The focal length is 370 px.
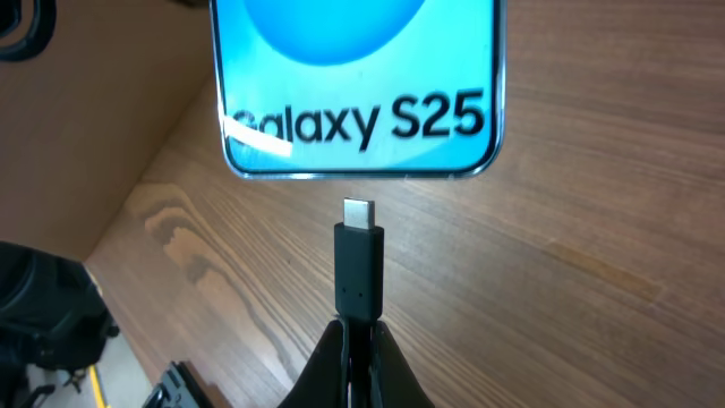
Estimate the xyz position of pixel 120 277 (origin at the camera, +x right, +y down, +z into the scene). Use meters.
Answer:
(-0.430, 0.134, 0.659)

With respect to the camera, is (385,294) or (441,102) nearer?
(441,102)

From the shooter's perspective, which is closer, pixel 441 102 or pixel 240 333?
pixel 441 102

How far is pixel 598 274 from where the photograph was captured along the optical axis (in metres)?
0.313

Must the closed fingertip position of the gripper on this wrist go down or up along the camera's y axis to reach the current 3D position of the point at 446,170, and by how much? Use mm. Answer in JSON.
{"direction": "up", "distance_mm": 41}

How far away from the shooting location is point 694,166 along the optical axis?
0.311 meters

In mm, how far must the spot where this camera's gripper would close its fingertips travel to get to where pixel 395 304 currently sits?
305

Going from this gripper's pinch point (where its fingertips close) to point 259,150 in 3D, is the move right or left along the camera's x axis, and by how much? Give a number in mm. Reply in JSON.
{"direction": "left", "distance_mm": 23}

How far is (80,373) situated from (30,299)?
31.73 inches

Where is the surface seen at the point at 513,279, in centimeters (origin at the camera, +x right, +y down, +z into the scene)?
(14.5, 7.1, 34.4)

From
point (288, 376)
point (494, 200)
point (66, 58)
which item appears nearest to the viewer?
point (494, 200)

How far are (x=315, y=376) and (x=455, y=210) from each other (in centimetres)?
35.4

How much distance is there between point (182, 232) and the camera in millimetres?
619

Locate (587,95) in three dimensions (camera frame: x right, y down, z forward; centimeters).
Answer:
(23.8, -11.2, 37.9)

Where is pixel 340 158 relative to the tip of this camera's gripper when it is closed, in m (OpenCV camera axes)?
(-0.004, -0.044, -0.017)

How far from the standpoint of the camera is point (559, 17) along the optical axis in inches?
17.01

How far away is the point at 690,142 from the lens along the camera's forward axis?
12.59 inches

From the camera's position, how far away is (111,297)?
25.51 inches

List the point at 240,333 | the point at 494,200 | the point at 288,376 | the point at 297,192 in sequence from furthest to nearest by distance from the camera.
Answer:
1. the point at 297,192
2. the point at 240,333
3. the point at 288,376
4. the point at 494,200

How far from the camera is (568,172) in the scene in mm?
358

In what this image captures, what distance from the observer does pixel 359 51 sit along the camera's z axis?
2.91 inches

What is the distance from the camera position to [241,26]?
3.26 inches

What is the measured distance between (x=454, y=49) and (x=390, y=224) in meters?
0.366

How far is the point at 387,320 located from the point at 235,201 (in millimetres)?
326

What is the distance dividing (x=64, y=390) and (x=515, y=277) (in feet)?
8.773

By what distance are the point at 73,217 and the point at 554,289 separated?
83.8 centimetres

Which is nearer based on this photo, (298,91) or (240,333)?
(298,91)
